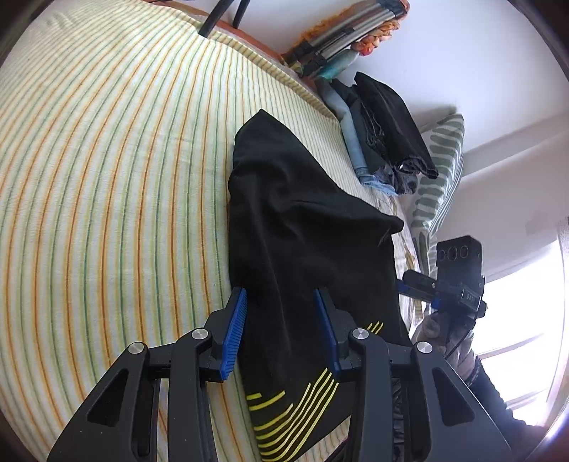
I want the one farther from the camera, the bed at (106, 177) or the surface at (432, 113). Write can't see it for anything that's not in the picture.
=> surface at (432, 113)
Please tell me the depth of the surface at (399, 90) as seen from the camera. (in cm)
=> 49.4
Does the surface at (261, 254) or the surface at (199, 114) sit farther from the camera?
=> surface at (199, 114)
